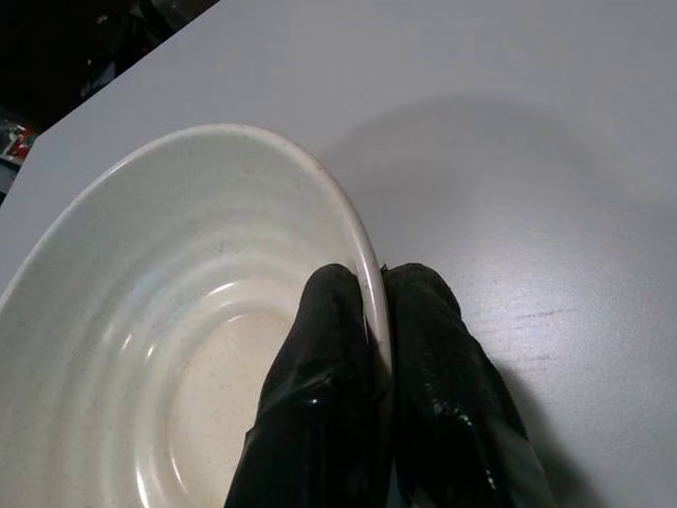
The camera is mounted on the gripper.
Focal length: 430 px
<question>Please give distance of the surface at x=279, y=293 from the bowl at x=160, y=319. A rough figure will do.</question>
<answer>6 cm</answer>
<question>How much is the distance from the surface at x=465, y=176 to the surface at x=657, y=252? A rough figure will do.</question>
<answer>7 cm</answer>
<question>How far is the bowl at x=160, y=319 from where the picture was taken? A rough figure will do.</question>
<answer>17 cm</answer>
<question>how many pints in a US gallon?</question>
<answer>8 pints</answer>
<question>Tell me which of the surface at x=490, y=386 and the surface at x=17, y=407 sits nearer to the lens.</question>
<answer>The surface at x=490, y=386</answer>
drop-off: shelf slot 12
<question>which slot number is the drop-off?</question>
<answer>The drop-off is shelf slot 12.</answer>
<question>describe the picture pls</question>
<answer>A gripper with two black fingers is pinching the rim of an off-white bowl over a grey table.</answer>
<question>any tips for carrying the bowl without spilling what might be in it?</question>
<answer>keep it level and move slowly</answer>
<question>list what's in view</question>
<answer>bowl, black gripper fingers, grey tabletop</answer>
